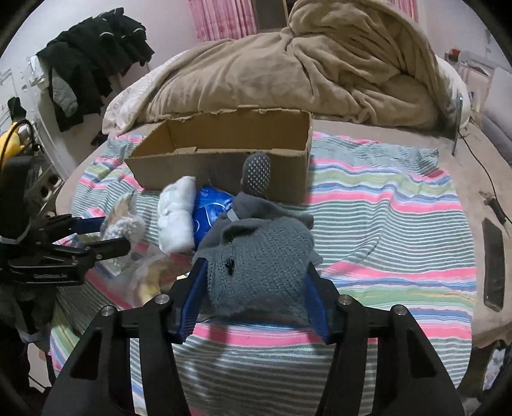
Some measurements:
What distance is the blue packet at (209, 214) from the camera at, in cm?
20.5 cm.
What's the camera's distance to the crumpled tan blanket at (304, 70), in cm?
38.5 cm.
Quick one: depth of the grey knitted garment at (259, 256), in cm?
11.2 cm.
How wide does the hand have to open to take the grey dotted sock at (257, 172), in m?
0.024 m.
